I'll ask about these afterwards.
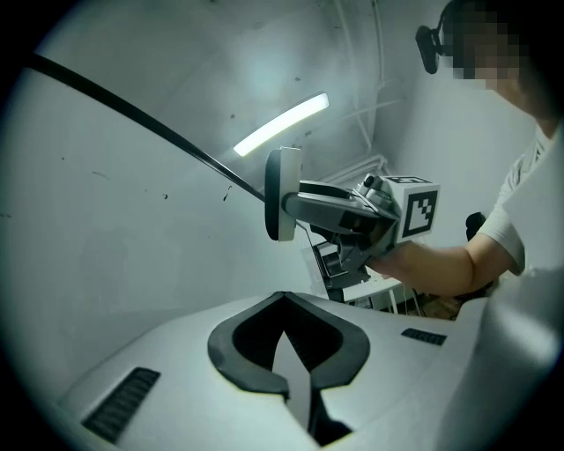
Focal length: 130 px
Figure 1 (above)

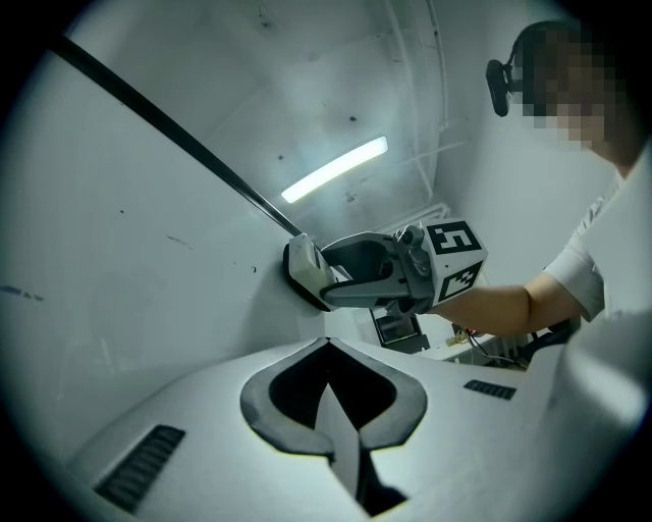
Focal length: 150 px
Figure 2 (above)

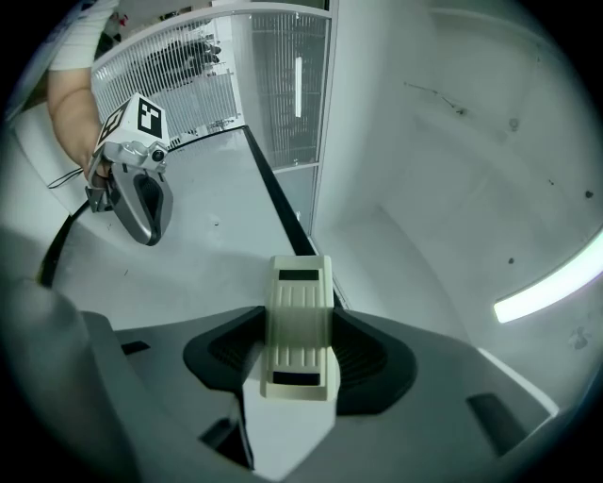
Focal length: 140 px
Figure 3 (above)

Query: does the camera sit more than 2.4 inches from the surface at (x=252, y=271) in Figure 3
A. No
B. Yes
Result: B.
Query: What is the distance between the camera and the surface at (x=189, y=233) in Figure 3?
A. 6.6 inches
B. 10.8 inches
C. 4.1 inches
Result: A.
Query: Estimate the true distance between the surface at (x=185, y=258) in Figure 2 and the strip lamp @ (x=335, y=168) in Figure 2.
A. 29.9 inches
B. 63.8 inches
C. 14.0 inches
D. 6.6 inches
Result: B.
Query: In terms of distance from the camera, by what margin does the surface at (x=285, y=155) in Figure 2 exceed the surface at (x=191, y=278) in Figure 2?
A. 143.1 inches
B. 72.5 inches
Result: B.
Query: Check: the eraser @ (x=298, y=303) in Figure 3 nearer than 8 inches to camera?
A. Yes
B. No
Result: A.
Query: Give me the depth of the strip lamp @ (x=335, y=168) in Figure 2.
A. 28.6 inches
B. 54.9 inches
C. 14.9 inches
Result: B.
